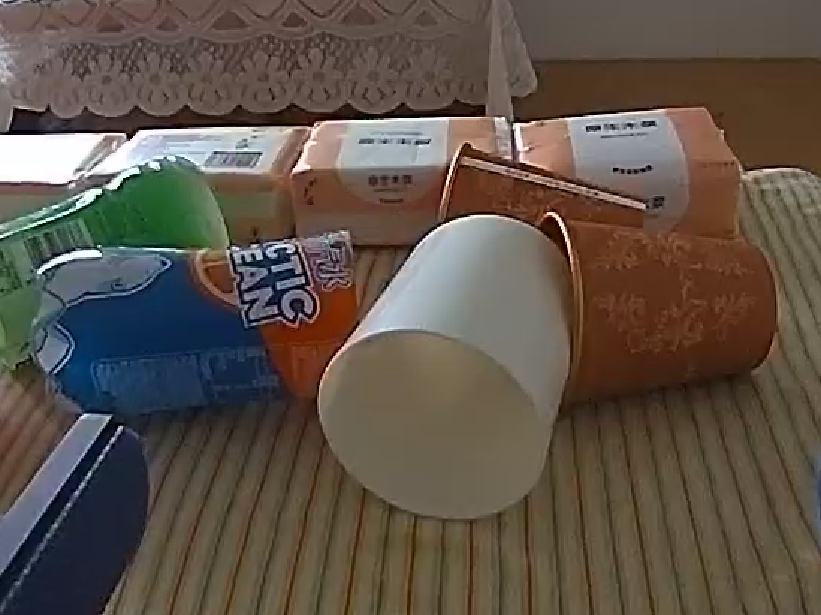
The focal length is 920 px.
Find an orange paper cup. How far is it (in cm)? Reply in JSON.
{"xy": [670, 307], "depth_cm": 32.7}
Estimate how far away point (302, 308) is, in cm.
32.3
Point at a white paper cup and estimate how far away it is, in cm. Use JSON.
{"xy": [438, 401], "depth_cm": 27.6}
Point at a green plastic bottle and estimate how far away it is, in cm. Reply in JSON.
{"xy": [156, 205], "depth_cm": 39.7}
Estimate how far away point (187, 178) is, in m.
0.411
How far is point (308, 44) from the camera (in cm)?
115.2
